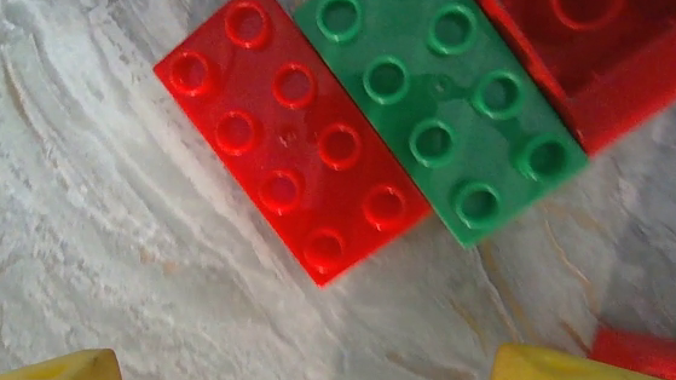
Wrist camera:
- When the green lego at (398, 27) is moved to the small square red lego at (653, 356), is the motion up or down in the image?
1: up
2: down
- 2: down
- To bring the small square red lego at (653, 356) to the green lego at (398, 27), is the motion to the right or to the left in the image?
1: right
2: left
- 2: left
